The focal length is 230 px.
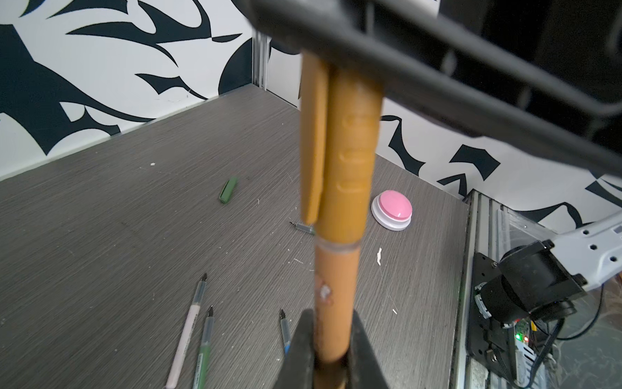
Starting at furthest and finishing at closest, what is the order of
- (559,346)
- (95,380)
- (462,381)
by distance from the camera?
(559,346) > (462,381) > (95,380)

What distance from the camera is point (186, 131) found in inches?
21.62

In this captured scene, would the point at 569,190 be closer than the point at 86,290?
No

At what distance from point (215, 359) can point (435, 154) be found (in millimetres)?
626

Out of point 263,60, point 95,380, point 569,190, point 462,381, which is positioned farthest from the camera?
point 263,60

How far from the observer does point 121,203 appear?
405 millimetres

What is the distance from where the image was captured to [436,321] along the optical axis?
1.197 ft

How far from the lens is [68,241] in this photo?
0.354 meters

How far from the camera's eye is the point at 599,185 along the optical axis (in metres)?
0.456

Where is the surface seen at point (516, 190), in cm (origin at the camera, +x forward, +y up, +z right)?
(54.7, 1.0, 51.5)

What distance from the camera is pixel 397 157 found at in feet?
2.218

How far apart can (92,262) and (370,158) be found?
0.433 meters

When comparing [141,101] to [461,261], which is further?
[141,101]

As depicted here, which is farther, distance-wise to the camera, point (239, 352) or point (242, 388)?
point (239, 352)

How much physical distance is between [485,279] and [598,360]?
198 millimetres

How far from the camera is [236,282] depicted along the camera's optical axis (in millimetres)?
354

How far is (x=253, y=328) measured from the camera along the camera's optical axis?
0.319 m

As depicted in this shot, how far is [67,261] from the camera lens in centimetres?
33.7

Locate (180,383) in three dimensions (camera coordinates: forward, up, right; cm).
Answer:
(27.5, -19.6, -14.4)

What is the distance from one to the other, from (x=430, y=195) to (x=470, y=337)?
29.9cm

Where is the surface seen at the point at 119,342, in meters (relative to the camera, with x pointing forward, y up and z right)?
(0.290, -0.160, -0.220)

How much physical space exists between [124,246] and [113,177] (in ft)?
0.476

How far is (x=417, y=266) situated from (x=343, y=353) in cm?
40.9
